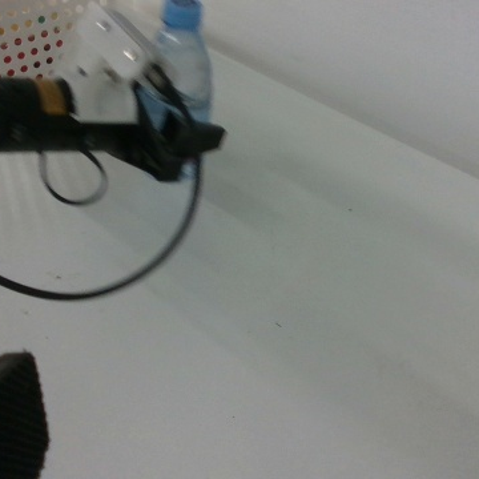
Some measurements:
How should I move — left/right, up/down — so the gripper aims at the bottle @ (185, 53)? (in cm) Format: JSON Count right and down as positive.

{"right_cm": -6.2, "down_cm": -4.8}

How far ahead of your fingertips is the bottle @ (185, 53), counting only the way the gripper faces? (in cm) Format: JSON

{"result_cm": 38.3}

